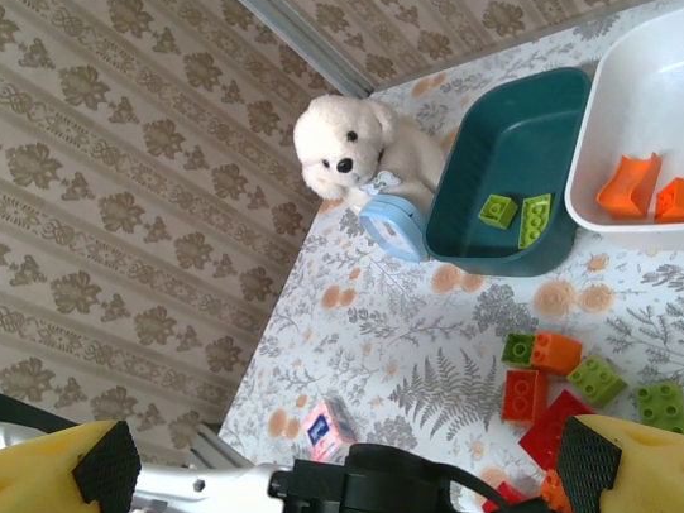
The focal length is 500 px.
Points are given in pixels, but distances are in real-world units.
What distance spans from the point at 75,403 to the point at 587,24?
911mm

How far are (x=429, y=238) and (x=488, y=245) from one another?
0.238 ft

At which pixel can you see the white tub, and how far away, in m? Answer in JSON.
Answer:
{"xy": [680, 65], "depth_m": 0.501}

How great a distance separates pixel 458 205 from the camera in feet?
2.01

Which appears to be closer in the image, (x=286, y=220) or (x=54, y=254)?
(x=54, y=254)

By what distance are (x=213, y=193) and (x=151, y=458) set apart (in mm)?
461

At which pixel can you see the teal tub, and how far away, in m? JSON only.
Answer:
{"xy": [510, 140], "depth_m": 0.637}

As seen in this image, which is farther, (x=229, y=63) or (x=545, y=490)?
(x=229, y=63)

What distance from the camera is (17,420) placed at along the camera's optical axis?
0.924 feet

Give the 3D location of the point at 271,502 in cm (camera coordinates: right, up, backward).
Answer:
(-3.1, -10.7, -21.4)

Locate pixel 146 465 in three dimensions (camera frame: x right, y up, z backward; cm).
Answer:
(-9.4, -10.0, -23.5)

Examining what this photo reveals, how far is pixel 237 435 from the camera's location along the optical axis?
78.1cm

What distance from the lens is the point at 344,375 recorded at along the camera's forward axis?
26.26 inches

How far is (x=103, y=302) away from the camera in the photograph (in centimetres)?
77.0

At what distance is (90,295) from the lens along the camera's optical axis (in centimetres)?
75.9

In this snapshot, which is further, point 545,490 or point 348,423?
point 348,423

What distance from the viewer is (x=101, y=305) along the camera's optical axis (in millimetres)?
769

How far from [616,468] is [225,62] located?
0.92 m

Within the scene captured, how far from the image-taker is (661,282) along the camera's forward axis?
43.0 centimetres
